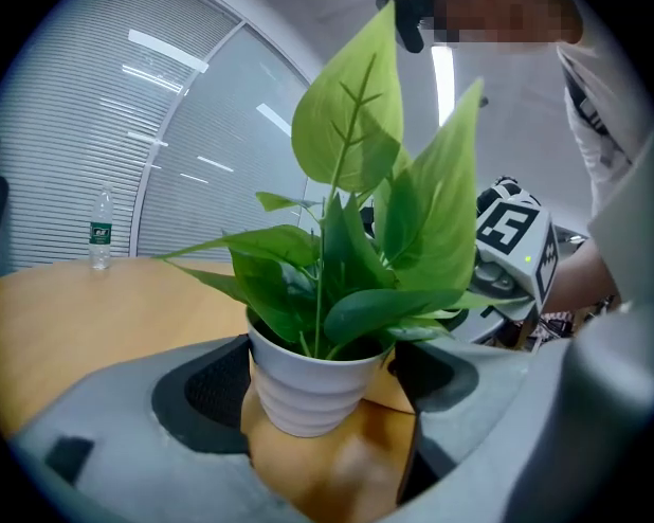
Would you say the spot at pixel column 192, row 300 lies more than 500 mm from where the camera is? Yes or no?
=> No
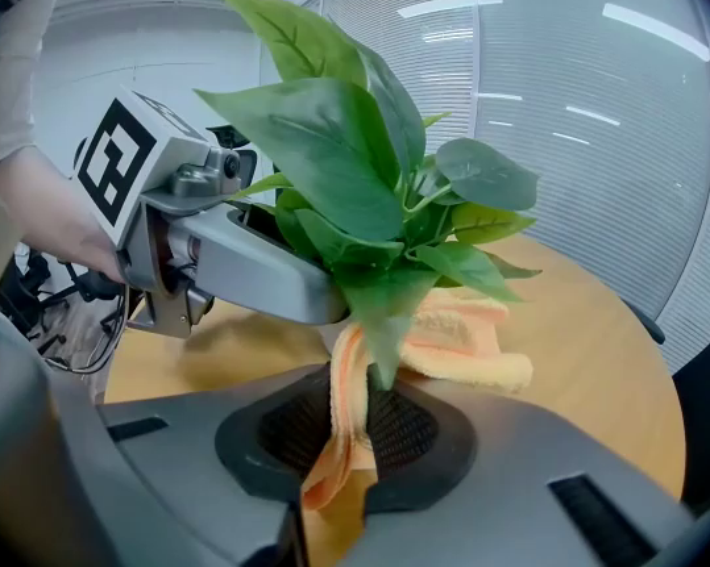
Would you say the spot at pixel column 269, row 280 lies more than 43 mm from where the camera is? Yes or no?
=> Yes
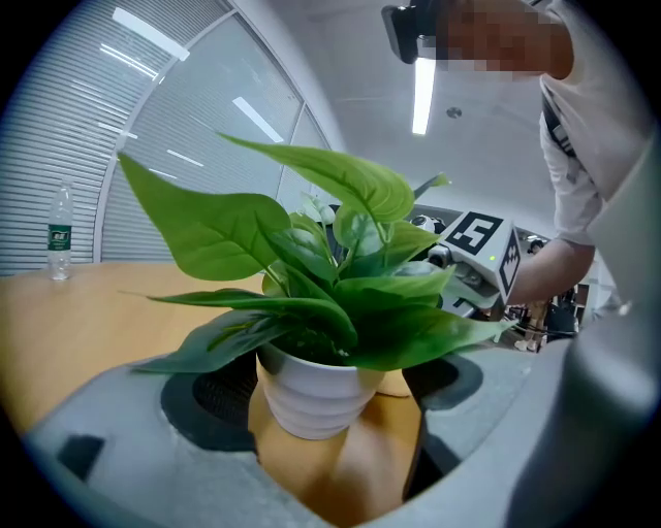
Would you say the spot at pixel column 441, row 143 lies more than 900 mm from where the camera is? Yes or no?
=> Yes
